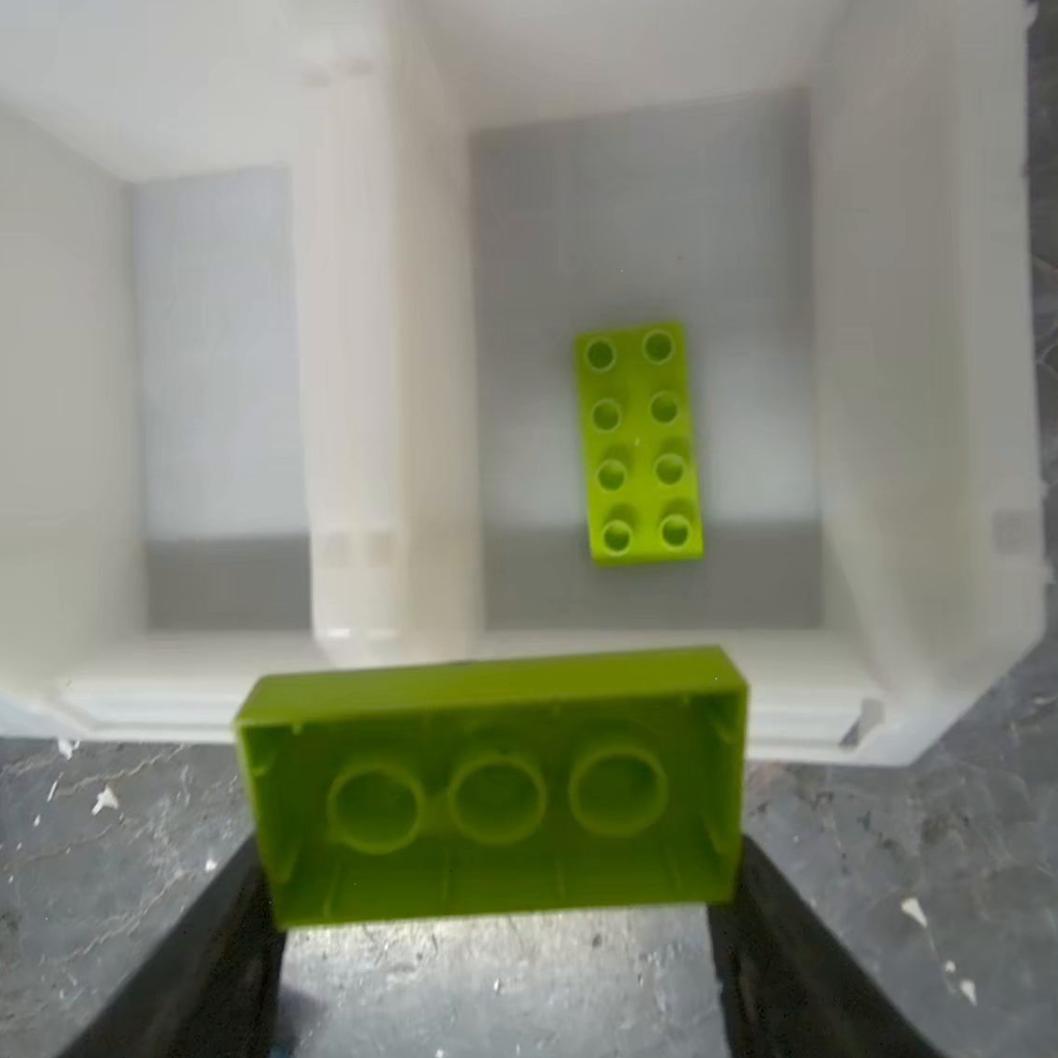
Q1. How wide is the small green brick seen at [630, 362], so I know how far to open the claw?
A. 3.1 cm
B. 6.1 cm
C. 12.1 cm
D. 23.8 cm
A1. A

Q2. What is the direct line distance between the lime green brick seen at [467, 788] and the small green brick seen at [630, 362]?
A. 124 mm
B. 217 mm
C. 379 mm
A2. A

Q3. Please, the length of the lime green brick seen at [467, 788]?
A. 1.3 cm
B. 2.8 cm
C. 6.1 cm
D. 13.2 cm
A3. C

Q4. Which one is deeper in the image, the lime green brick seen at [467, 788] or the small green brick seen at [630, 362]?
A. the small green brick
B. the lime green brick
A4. A

